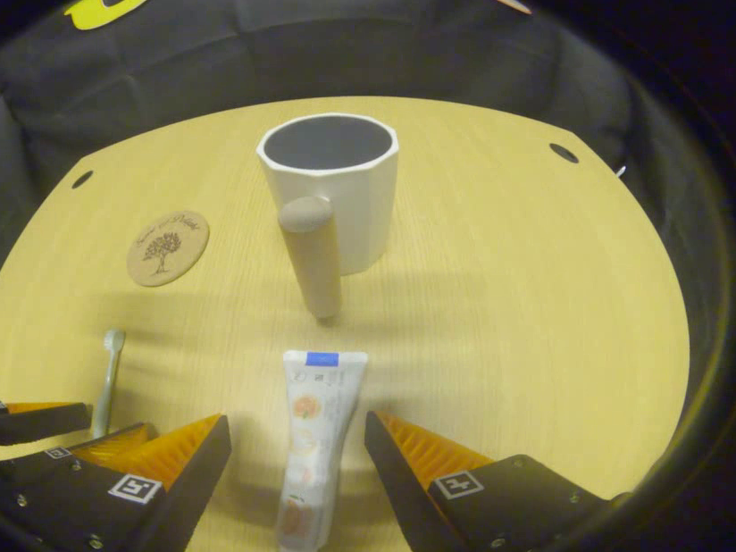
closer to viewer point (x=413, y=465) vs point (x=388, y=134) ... Point (x=413, y=465)
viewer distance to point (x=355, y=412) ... 16 cm
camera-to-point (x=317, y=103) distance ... 37 cm
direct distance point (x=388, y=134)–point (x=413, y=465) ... 19 cm
